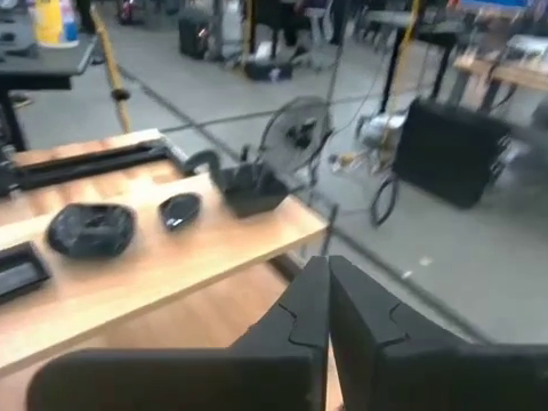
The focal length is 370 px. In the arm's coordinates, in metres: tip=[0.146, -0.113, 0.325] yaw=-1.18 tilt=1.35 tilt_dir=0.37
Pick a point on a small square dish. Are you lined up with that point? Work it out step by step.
Small square dish: at (3, 274)
Where the gripper would land if lowered straight down: below the picture
Gap right in the picture ≈ -0.252 m
Gap up in the picture ≈ 0.159 m
Picture right, in the arm's axes = (cos(yaw), sin(yaw)) = (cos(-1.18), sin(-1.18)) = (0.381, -0.925)
Picture up, in the arm's axes = (-sin(yaw), cos(yaw)) = (0.925, 0.381)
Move = gap right × picture right + gap up × picture up = -0.252 × (0.381, -0.925) + 0.159 × (0.925, 0.381) = (0.051, 0.294) m
New position = tip + move = (0.146, -0.113) + (0.051, 0.294) = (0.197, 0.181) m
Length of the move = √(0.051² + 0.294²) = 0.298 m
Lined up (within 0.02 m)? 0.298 ≥ 0.02, so no
